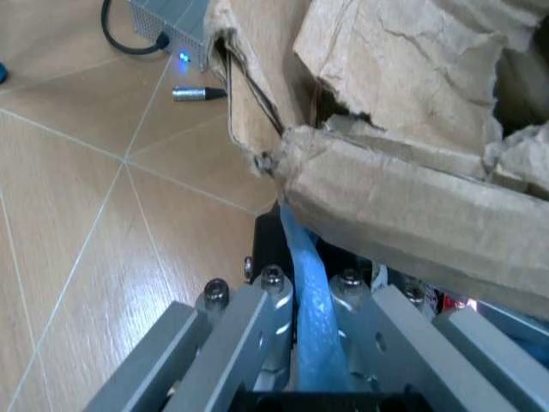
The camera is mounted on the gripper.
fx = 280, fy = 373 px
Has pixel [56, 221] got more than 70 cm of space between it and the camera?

No

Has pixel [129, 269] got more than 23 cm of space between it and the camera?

Yes

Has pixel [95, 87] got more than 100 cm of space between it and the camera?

No

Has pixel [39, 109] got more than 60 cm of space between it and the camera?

No

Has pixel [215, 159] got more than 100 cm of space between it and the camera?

No

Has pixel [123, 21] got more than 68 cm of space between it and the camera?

No

